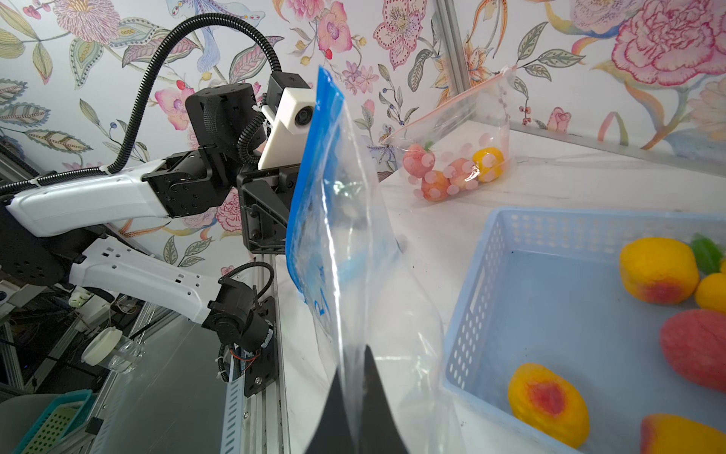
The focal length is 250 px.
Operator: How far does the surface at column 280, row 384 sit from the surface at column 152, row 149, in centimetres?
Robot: 58.6
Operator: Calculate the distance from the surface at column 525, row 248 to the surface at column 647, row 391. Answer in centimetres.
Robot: 19.1
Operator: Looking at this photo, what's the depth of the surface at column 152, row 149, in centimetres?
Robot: 61.9
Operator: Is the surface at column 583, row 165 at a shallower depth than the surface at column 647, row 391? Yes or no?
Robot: No.
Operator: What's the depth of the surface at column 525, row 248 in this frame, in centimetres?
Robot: 40.0
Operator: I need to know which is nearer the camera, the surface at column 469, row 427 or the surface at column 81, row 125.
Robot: surface at column 469, row 427
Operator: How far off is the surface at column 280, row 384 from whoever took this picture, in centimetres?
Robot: 45.4
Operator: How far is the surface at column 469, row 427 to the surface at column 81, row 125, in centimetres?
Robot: 89.0
